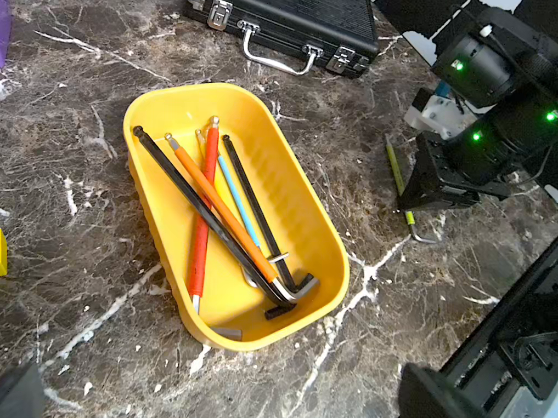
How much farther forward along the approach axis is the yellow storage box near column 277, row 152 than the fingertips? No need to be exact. Only counting the approach direction, the yellow storage box near column 277, row 152 is forward of the fingertip plane by 29 centimeters.
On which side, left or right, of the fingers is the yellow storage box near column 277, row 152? With the gripper as reference, the yellow storage box near column 277, row 152 sits to the right.
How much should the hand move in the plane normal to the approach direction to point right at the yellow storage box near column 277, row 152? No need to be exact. The in-plane displacement from the gripper axis to the yellow storage box near column 277, row 152 amounts to 5 centimeters to the right and 6 centimeters down.
